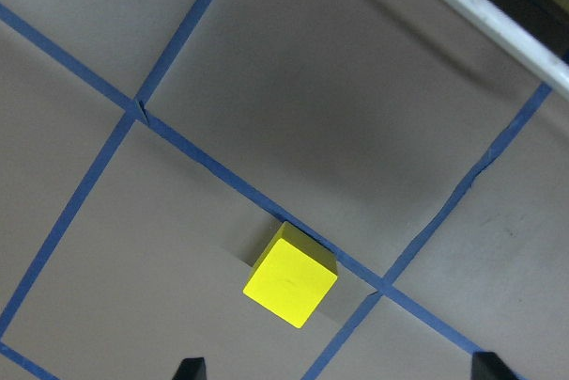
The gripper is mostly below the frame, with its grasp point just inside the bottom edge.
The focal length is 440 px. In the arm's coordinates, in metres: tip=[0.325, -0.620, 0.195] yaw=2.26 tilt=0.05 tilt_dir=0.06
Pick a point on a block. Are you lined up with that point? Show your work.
Block: at (294, 273)
Where the gripper would land: (327, 244)
Error right in the picture: about -0.023 m
Error up in the picture: about -0.009 m
Picture right, in the arm's axes = (cos(yaw), sin(yaw)) = (cos(2.26), sin(2.26)) = (-0.636, 0.772)
Picture up, in the arm's axes = (-sin(yaw), cos(yaw)) = (-0.772, -0.636)
Move = error right * picture right + error up * picture up = -0.023 * (-0.636, 0.772) + (-0.009) * (-0.772, -0.636) = (0.022, -0.012) m
Target = tip + move = (0.325, -0.620) + (0.022, -0.012) = (0.347, -0.632) m
Length of the move = sqrt(0.022^2 + (-0.012)^2) = 0.025 m
Lined up (within 0.02 m)? 0.025 >= 0.02, so no
